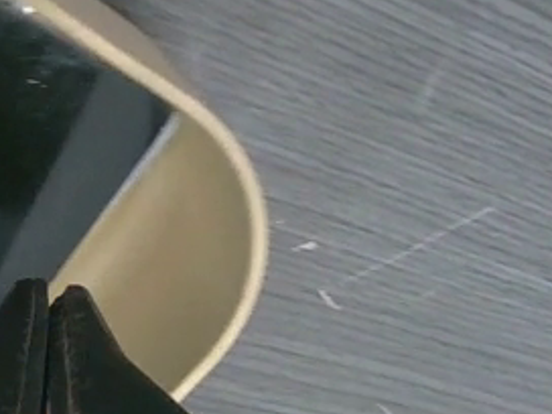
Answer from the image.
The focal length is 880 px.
In this image, which is closer: pixel (x=199, y=291) or pixel (x=270, y=372)? -> pixel (x=199, y=291)
how much behind pixel (x=216, y=153) is pixel (x=382, y=317)
Use centimeters. Leave out the unit. -> 7.2
i need the depth for pixel (x=295, y=274)
Use centimeters. Leave out the unit. -> 21.2
